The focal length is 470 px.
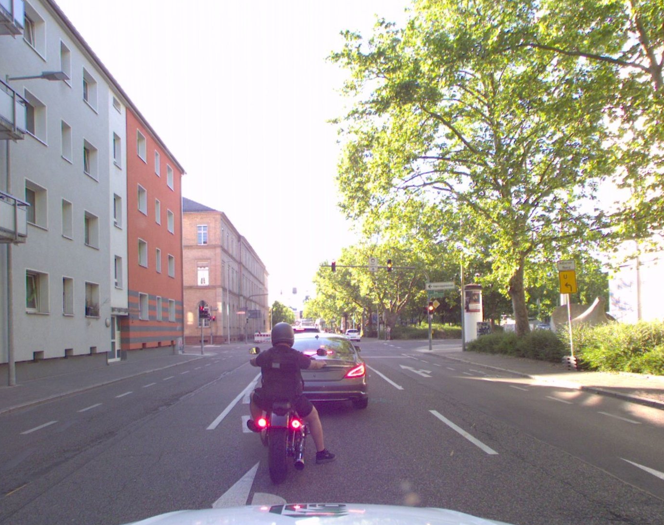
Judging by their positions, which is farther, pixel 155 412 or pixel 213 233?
pixel 213 233

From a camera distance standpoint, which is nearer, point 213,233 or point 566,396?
point 566,396

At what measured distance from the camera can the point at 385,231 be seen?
24.2 meters

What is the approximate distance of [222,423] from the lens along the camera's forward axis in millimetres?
7346

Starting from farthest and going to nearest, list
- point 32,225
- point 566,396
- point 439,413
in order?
point 32,225 > point 566,396 > point 439,413

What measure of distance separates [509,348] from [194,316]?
114 feet

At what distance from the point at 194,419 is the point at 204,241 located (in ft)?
140

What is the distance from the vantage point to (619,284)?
34671 mm

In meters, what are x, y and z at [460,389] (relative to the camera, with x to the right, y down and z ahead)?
(3.07, 3.04, 11.26)

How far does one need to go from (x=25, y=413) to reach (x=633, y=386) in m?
13.2

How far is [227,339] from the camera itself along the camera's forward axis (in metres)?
49.7

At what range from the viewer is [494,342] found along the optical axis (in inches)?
911

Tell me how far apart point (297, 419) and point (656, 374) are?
11.5 metres

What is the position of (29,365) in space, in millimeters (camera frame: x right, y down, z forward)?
(-9457, 3124, 13745)

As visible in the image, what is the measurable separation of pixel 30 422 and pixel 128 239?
50.4 ft

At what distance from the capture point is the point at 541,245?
81.8ft

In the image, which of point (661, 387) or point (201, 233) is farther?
point (201, 233)

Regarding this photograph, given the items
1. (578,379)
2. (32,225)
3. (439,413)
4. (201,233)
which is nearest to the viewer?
(439,413)

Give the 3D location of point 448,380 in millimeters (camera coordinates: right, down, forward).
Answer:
(3297, 3364, 13368)

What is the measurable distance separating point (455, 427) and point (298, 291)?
45.4 metres

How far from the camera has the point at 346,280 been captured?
69857 mm

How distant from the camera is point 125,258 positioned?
21.8m

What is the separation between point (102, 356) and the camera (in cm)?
1873
